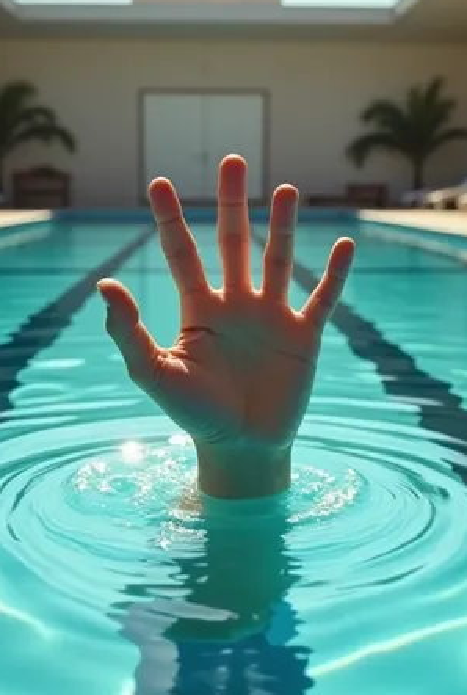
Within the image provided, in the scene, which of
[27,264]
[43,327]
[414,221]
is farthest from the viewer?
[414,221]

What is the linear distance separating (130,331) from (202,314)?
1.19 feet

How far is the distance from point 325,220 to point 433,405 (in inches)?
582

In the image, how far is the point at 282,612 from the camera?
6.24 ft

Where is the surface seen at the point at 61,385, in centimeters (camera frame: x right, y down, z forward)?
(-67, 15, 420)

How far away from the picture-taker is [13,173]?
69.9ft

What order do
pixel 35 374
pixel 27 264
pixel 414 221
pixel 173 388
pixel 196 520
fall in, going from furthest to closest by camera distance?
pixel 414 221, pixel 27 264, pixel 35 374, pixel 196 520, pixel 173 388

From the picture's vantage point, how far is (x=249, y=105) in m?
21.6

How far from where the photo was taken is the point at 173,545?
7.24 feet

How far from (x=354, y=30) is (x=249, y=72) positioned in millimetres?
2672

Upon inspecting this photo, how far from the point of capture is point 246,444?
7.10ft

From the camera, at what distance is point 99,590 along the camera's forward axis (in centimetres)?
198

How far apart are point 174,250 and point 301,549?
680mm

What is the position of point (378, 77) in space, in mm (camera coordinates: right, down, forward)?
(2847, -5287, 21313)

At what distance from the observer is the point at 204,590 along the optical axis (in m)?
2.00

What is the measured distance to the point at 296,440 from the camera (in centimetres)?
309

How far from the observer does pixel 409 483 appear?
2.70 meters

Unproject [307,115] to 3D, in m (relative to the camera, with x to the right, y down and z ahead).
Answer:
(1.47, -4.58, 21.46)

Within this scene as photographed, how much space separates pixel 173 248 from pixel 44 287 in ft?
19.8

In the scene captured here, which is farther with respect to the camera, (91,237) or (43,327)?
(91,237)

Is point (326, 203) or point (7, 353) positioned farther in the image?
point (326, 203)

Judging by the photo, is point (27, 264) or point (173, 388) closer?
point (173, 388)

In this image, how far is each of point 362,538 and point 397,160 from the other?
20.0 meters
